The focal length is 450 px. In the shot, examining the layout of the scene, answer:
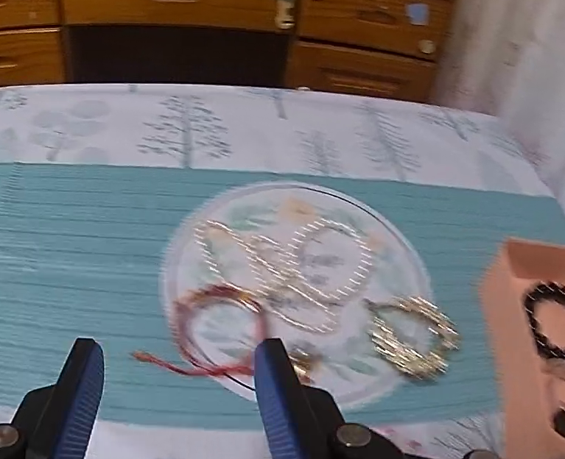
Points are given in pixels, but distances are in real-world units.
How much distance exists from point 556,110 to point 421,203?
437 mm

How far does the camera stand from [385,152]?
0.473 m

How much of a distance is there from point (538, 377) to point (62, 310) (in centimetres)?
33.2

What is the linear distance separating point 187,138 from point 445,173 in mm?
275

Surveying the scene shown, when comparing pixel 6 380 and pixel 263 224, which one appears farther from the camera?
pixel 263 224

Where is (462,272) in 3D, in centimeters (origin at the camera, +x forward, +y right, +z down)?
(37.5, 15.9, 3.7)

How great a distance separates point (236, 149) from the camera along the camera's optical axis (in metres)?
0.434

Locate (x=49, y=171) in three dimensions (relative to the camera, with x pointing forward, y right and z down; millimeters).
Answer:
(374, -211, -55)

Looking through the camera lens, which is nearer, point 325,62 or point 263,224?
point 263,224

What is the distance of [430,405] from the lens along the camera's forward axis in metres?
0.286

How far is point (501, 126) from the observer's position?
57.6 centimetres

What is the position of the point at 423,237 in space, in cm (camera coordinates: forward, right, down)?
(39.6, 12.9, 0.7)

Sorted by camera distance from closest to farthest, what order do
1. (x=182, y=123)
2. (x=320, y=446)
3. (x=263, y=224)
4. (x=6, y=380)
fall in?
(x=320, y=446), (x=6, y=380), (x=263, y=224), (x=182, y=123)

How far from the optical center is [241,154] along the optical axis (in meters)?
0.429

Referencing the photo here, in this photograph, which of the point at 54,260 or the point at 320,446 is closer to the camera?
the point at 320,446

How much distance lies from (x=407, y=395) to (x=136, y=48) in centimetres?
89.9

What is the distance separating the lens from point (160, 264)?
12.89 inches

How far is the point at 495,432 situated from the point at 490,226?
211 millimetres

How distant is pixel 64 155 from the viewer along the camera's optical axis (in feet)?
1.281

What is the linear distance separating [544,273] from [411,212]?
0.145 metres

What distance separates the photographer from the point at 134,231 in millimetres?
344

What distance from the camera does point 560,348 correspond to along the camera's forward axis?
0.333 metres

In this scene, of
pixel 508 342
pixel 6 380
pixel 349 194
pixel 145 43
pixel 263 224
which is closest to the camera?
pixel 6 380
